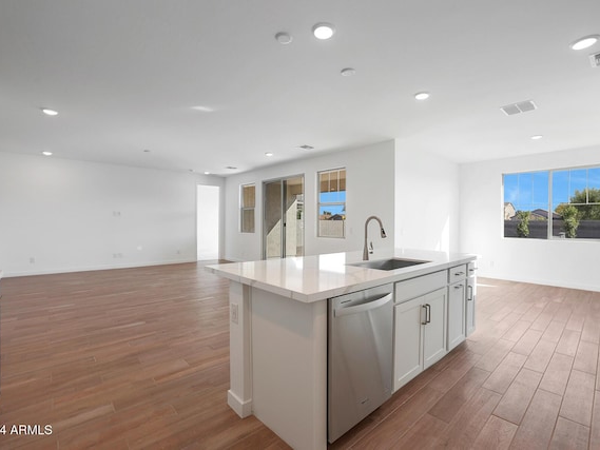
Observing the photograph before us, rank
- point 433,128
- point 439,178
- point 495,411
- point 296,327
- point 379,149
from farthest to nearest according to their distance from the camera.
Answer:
point 439,178, point 379,149, point 433,128, point 495,411, point 296,327

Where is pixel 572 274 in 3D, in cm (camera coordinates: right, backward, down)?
(494, -557, 90)

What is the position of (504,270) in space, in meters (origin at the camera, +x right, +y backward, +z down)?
(4.27, -6.46, 0.95)

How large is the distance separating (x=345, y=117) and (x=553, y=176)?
4.58 meters

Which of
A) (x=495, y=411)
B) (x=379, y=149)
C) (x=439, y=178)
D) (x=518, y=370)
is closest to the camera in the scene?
(x=495, y=411)

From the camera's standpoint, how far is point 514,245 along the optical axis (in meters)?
6.30

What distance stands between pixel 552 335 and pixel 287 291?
133 inches

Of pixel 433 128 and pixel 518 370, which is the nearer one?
pixel 518 370

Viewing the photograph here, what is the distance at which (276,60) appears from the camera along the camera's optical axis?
9.09 feet

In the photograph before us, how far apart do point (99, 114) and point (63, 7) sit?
7.37 feet

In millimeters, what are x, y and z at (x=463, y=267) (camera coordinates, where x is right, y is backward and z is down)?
(1567, -2981, 404)

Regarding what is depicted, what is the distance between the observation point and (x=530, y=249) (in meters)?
6.07

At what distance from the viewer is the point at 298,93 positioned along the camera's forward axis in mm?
3436

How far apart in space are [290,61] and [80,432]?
3.05m

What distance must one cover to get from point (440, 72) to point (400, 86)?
0.43 metres

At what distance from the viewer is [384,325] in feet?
6.61

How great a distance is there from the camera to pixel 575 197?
567 cm

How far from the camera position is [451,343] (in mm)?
2809

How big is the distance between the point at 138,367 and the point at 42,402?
24.8 inches

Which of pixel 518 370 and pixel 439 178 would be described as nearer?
pixel 518 370

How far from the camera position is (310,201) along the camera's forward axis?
6.78 m

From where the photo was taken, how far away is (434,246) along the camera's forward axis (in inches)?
249

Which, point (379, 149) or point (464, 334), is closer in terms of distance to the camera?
point (464, 334)
